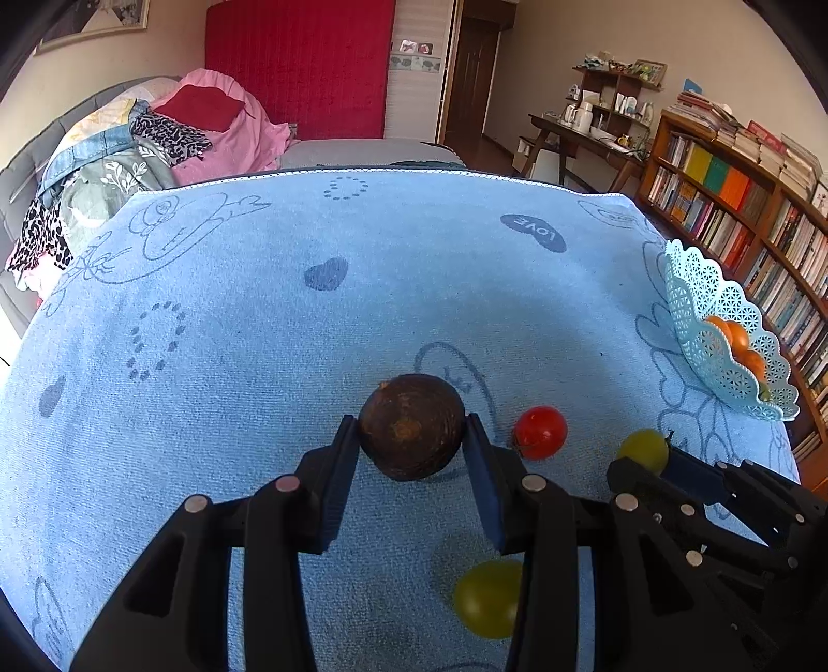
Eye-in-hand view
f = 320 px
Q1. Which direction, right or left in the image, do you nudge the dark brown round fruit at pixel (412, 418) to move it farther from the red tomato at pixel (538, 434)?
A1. left

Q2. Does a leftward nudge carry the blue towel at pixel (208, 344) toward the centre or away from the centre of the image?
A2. away from the centre

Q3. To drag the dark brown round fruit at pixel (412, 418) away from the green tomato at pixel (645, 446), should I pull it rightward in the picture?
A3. no

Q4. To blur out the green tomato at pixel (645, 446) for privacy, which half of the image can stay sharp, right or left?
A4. left

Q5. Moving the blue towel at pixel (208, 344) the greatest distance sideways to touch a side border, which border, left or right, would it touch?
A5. right

